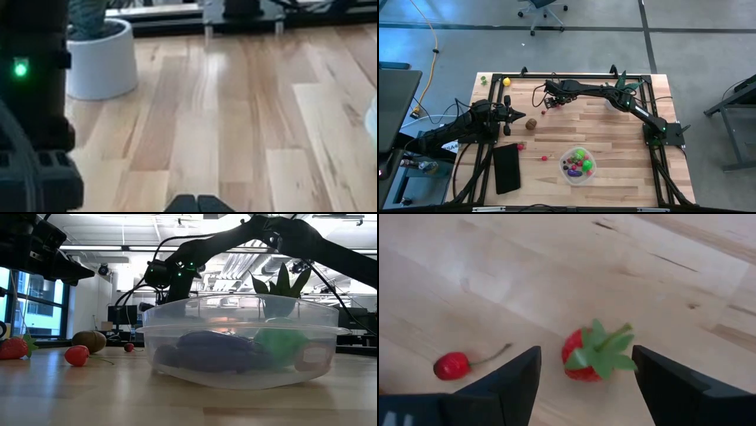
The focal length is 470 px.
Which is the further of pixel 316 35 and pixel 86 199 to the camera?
pixel 316 35

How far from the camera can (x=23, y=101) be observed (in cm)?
24.4

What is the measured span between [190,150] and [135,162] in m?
0.053

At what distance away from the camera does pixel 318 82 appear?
55.6 cm

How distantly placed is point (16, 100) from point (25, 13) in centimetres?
4.5

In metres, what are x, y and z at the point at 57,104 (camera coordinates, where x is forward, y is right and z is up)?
(0.243, -0.069, 0.001)

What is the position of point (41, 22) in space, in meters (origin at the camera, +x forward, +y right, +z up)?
(0.244, -0.078, 0.044)

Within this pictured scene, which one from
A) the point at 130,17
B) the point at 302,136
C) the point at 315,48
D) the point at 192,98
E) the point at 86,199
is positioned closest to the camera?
the point at 86,199

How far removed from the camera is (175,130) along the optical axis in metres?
0.475

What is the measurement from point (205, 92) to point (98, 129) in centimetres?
13.7

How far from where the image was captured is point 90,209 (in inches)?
14.48

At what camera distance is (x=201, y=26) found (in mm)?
768

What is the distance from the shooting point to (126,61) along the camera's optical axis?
22.69 inches

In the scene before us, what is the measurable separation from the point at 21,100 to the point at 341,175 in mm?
266

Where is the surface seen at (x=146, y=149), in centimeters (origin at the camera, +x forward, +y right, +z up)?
(44.4, -4.1, -4.2)

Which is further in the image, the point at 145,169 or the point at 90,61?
the point at 90,61

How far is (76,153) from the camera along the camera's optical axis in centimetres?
44.7

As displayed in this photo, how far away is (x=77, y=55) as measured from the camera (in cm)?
54.7

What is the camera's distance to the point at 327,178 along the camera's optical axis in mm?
386

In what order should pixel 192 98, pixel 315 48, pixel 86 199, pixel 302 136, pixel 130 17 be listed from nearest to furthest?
pixel 86 199, pixel 302 136, pixel 192 98, pixel 315 48, pixel 130 17

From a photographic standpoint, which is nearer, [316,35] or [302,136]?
[302,136]

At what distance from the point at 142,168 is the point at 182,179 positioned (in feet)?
0.138
